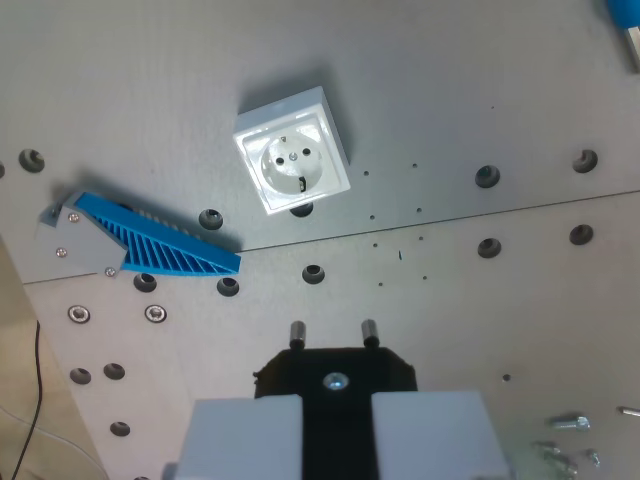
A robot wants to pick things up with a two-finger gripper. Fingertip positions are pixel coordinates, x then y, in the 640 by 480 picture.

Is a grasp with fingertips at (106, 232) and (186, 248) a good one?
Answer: No

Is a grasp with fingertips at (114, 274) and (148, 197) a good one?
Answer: Yes

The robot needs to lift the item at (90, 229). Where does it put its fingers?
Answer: [[127, 276], [162, 205]]

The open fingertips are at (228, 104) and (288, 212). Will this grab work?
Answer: Yes

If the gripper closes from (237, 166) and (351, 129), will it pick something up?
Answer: Yes

